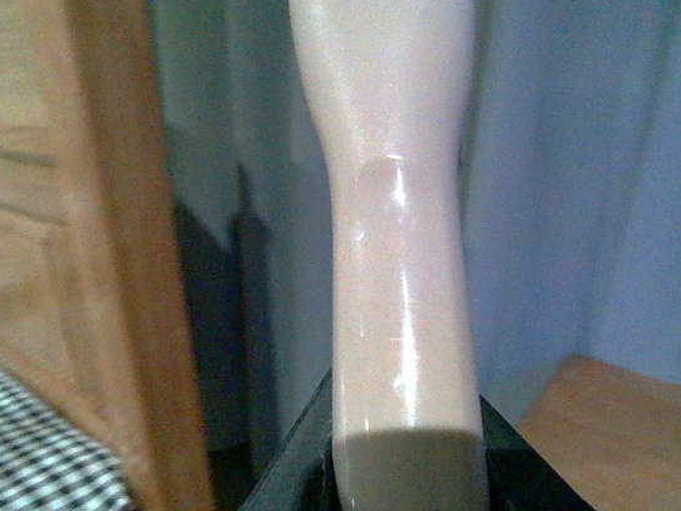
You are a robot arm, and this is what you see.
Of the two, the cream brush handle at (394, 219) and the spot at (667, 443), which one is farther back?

the spot at (667, 443)

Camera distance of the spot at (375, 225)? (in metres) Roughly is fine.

0.08 m

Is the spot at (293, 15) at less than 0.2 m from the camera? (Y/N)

Y

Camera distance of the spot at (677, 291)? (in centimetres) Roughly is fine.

58 cm

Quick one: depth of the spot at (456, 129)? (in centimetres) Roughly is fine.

9 cm

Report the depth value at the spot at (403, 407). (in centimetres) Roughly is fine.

7 cm

